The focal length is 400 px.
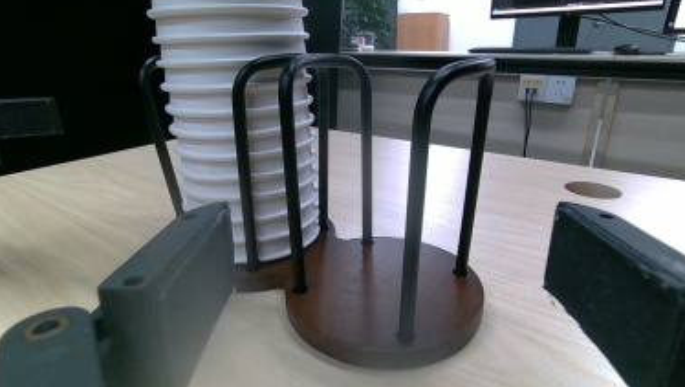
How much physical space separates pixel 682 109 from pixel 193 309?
1.487 m

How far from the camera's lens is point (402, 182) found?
413 millimetres

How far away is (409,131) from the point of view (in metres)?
1.676

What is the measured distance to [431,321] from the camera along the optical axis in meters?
0.188

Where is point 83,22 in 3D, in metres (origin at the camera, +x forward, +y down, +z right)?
(0.985, -0.415, -0.629)

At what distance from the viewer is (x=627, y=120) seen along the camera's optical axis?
4.002 ft

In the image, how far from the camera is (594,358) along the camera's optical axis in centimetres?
17.9

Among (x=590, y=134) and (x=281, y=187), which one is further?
(x=590, y=134)

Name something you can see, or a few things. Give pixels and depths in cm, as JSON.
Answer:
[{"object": "cups", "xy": [206, 120], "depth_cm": 21.2}]

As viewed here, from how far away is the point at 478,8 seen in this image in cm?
401.7

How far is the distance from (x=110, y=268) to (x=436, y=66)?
1059 millimetres

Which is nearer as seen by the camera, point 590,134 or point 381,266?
point 381,266

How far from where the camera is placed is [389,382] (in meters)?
0.169

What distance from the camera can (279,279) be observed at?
234 millimetres

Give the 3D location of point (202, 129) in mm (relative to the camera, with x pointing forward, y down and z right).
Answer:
(214, -34, -74)

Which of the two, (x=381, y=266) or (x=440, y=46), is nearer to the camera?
(x=381, y=266)

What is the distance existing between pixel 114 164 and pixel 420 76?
4.302ft

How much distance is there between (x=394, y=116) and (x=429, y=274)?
153.0 cm
